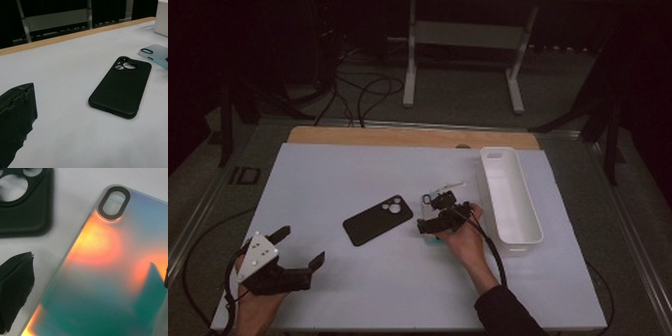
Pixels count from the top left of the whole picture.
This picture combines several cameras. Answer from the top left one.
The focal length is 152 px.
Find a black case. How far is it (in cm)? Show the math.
Position in the image: (121, 85)
Edge pixels: (102, 79), (143, 92)
Size in the image = √((143 - 102)² + (92 - 79)²) = 43 px
Actual size ≈ 7.5 cm
Distance = focal length × actual size / size in the image = 152 × 7.5 / 43 = 26.5 cm
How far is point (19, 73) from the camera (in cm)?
31.1
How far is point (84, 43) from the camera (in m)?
0.43
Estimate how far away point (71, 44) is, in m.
0.43
